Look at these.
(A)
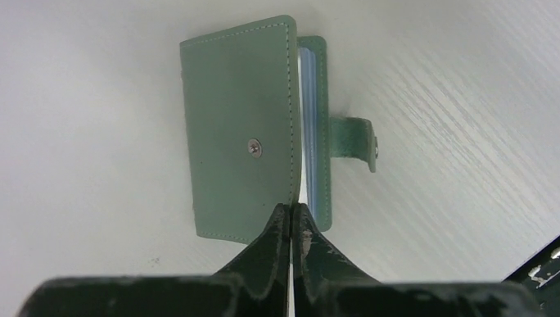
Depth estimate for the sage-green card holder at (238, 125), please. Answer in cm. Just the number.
16.5
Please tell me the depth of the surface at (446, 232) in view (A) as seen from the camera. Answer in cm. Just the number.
18.6
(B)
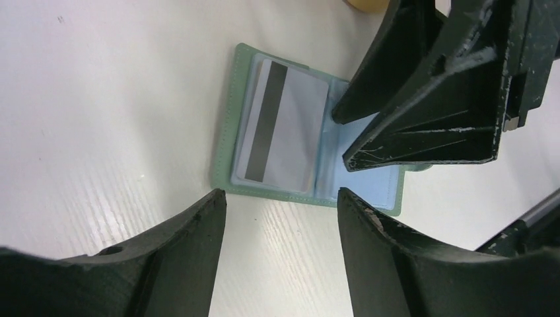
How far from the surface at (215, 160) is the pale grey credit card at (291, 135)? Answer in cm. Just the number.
5.7
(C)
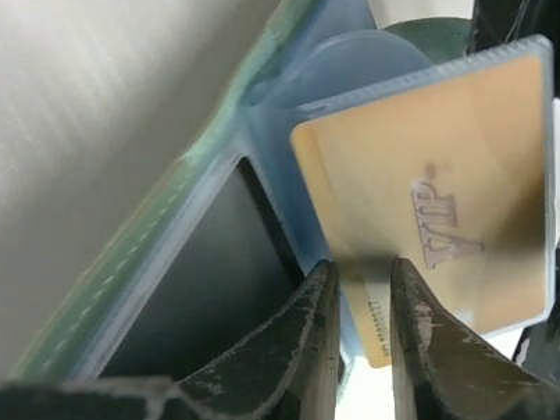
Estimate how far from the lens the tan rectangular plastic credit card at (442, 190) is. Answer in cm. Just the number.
13.6
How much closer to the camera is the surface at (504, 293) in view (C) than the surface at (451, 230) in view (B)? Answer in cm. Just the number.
11.2
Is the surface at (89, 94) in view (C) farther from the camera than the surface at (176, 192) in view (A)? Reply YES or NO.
NO.
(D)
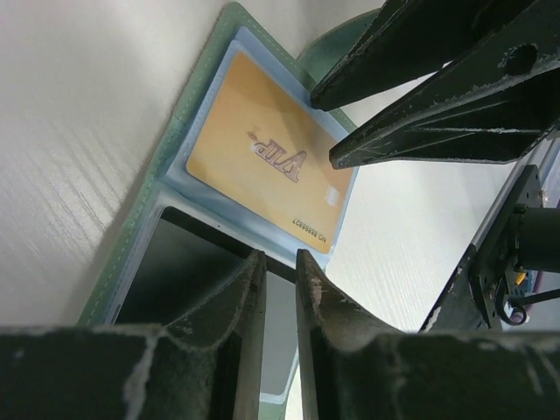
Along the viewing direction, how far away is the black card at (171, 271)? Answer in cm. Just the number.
13.3
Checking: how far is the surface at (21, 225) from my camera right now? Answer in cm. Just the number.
10.8
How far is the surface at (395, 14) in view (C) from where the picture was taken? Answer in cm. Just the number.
22.1
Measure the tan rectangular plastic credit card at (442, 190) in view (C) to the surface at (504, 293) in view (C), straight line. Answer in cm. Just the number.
3.9
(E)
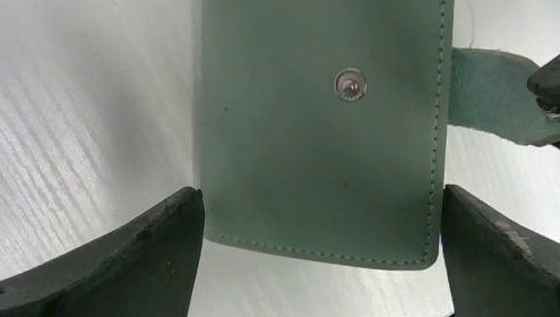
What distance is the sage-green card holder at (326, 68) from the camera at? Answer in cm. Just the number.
13.3
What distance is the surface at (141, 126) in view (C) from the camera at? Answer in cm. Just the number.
13.9
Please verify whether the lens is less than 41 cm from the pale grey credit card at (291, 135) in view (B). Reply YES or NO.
YES.
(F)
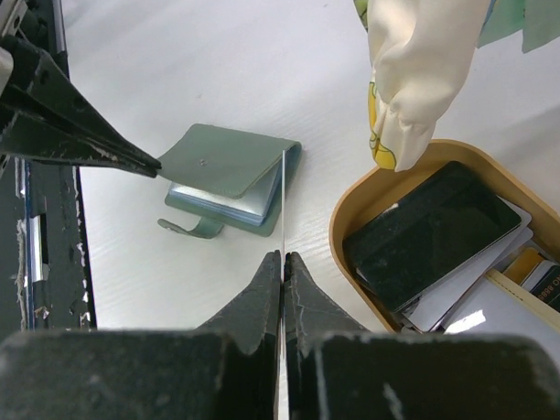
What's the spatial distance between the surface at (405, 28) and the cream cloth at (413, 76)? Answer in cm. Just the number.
1.4
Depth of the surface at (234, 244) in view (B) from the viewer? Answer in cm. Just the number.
19.5
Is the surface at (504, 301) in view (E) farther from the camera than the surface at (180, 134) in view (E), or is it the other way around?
surface at (180, 134) in view (E)
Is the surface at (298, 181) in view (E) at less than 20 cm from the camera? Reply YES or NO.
YES.
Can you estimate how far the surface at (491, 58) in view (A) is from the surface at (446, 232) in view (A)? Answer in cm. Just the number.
9.3
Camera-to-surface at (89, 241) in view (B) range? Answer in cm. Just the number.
16.7
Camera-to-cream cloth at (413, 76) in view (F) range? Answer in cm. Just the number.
11.4
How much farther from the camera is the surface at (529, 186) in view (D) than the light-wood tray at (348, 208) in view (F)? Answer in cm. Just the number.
16.9
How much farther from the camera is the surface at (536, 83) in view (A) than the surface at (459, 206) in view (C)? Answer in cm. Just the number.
3.2
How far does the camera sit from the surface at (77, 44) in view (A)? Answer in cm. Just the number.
20.6
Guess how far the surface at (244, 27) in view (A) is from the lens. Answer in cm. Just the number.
15.2
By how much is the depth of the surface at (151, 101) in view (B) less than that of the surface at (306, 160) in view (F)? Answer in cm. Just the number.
11.9
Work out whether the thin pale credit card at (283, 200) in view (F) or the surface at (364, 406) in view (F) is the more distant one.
thin pale credit card at (283, 200) in view (F)
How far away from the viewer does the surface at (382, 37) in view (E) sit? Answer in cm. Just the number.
12.6
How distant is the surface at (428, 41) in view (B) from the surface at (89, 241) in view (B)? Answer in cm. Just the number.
23.8
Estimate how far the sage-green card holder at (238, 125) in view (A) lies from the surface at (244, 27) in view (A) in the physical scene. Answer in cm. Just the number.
4.3
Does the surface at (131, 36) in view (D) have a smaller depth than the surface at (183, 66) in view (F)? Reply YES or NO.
YES.
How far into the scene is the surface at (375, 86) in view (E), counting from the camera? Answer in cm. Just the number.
12.8
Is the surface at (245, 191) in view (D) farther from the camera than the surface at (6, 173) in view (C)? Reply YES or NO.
YES.
